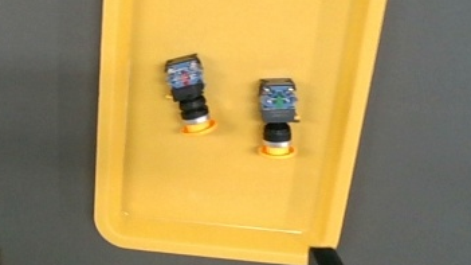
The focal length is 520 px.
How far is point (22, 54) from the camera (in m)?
0.545
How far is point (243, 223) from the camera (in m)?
0.589
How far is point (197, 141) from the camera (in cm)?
56.3
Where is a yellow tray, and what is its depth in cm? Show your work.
Pixel: (263, 12)
Endpoints: (99, 88), (362, 113)
Size in the image = sqrt((362 - 99)^2 + (113 - 88)^2) = 264 px
Actual size: about 26.5 cm
Distance = focal length * actual size / size in the image = 520 * 26.5 / 264 = 52.2 cm
